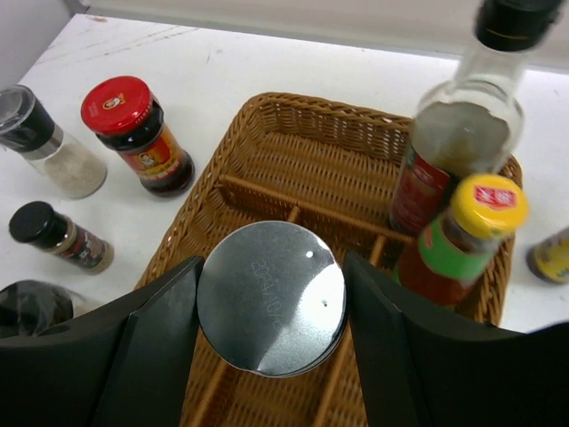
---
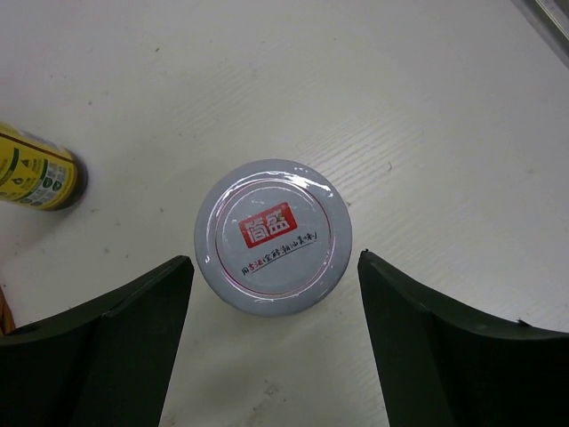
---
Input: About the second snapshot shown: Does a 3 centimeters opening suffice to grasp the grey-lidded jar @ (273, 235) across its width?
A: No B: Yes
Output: A
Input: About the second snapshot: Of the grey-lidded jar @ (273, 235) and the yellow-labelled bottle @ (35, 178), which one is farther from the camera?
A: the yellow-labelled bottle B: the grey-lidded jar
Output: A
